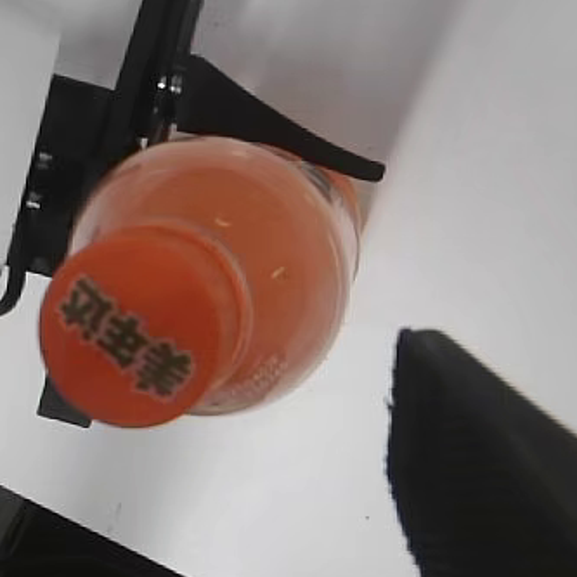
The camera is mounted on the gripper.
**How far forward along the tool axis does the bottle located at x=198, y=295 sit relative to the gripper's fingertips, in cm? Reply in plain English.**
Ignoring sideways offset, the bottle located at x=198, y=295 is ahead of the fingertips along the tool axis by 1.2 centimeters.

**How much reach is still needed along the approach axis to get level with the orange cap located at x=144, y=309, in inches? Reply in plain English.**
The gripper's remaining advance to be level with the orange cap located at x=144, y=309 is 0.4 inches.

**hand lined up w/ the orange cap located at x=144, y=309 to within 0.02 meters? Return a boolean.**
true

